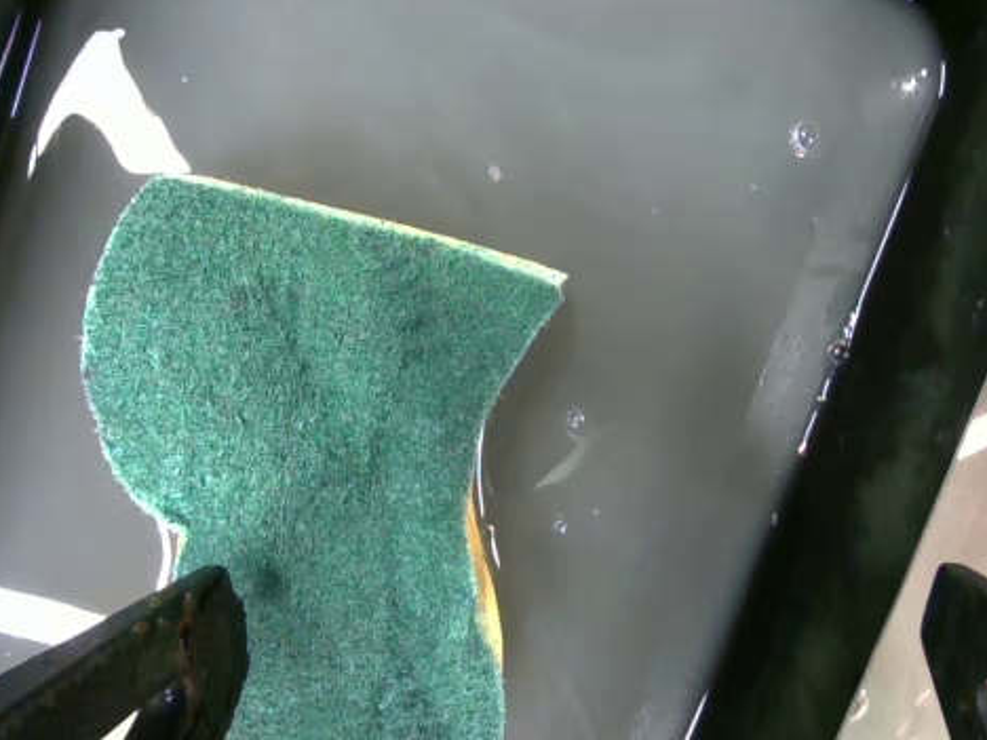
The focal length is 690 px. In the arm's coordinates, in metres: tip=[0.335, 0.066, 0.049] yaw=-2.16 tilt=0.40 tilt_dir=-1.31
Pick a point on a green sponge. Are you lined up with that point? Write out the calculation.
Green sponge: pixel (311, 336)
Where the gripper would land: (507, 471)
Error right in the picture ≈ -0.036 m
Error up in the picture ≈ 0.035 m
Picture right, in the arm's axes = (cos(yaw), sin(yaw)) = (cos(-2.16), sin(-2.16)) = (-0.556, -0.831)
Picture up, in the arm's axes = (-sin(yaw), cos(yaw)) = (0.831, -0.556)
Move = error right × picture right + error up × picture up = -0.036 × (-0.556, -0.831) + 0.035 × (0.831, -0.556) = (0.049, 0.010) m
Target = tip + move = (0.335, 0.066) + (0.049, 0.010) = (0.384, 0.076) m
Distance to move = √(0.049² + 0.010²) = 0.050 m
Lined up (within 0.02 m)? 0.050 ≥ 0.02, so no
